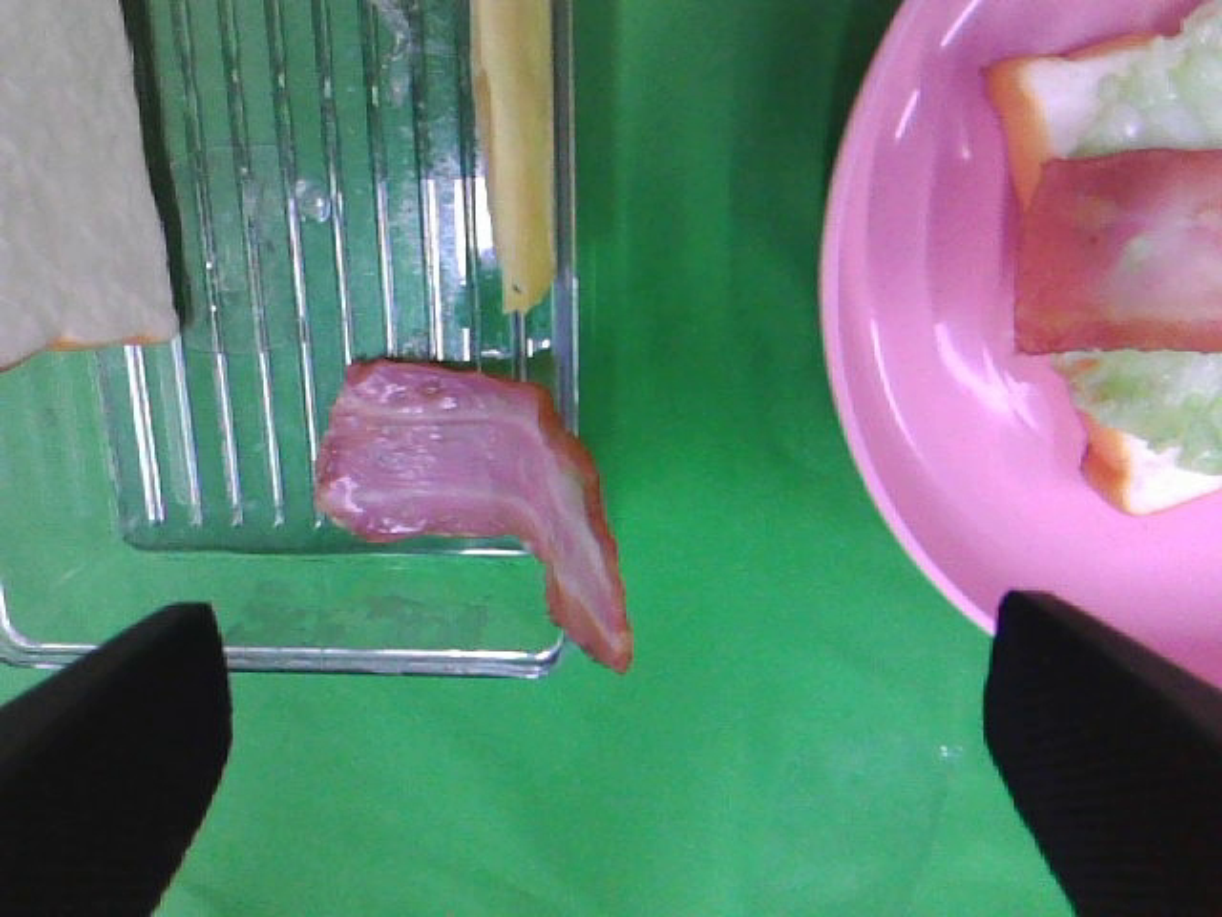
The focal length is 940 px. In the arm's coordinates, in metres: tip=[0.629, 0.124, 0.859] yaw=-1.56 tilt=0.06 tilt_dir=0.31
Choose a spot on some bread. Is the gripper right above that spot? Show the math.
Bread: at (83, 237)
Going straight down, the gripper lands at: (607, 534)
Error right in the picture ≈ -0.113 m
Error up in the picture ≈ 0.039 m
Picture right, in the arm's axes = (cos(yaw), sin(yaw)) = (cos(-1.56), sin(-1.56)) = (0.011, -1.000)
Picture up, in the arm's axes = (-sin(yaw), cos(yaw)) = (1.000, 0.011)
Move = error right · picture right + error up · picture up = -0.113 · (0.011, -1.000) + 0.039 · (1.000, 0.011) = (0.038, 0.113) m
Target = tip + move = (0.629, 0.124) + (0.038, 0.113) = (0.667, 0.237) m
Distance to move = √(0.038² + 0.113²) = 0.119 m
Lined up (within 0.02 m)? 0.119 ≥ 0.02, so no
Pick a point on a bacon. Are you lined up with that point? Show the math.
Bacon: at (1121, 228)
Going straight down, the gripper lands at: (607, 534)
Error right in the picture ≈ 0.106 m
Error up in the picture ≈ 0.048 m
Picture right, in the arm's axes = (cos(yaw), sin(yaw)) = (cos(-1.56), sin(-1.56)) = (0.011, -1.000)
Picture up, in the arm's axes = (-sin(yaw), cos(yaw)) = (1.000, 0.011)
Move = error right · picture right + error up · picture up = 0.106 · (0.011, -1.000) + 0.048 · (1.000, 0.011) = (0.049, -0.105) m
Target = tip + move = (0.629, 0.124) + (0.049, -0.105) = (0.678, 0.019) m
Distance to move = √(0.049² + (-0.105)²) = 0.116 m
Lined up (within 0.02 m)? 0.116 ≥ 0.02, so no
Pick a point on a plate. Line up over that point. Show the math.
Plate: at (965, 438)
Going straight down, the gripper lands at: (607, 534)
Error right in the picture ≈ 0.089 m
Error up in the picture ≈ -0.007 m (as if seen from straight overhead; perspective puts the point's pixel above the landing spot)
Picture right, in the arm's axes = (cos(yaw), sin(yaw)) = (cos(-1.56), sin(-1.56)) = (0.011, -1.000)
Picture up, in the arm's axes = (-sin(yaw), cos(yaw)) = (1.000, 0.011)
Move = error right · picture right + error up · picture up = 0.089 · (0.011, -1.000) + (-0.007) · (1.000, 0.011) = (-0.006, -0.089) m
Target = tip + move = (0.629, 0.124) + (-0.006, -0.089) = (0.623, 0.035) m
Distance to move = √((-0.006)² + (-0.089)²) = 0.089 m
Lined up before the move (within 0.02 m)? 0.089 ≥ 0.02, so no
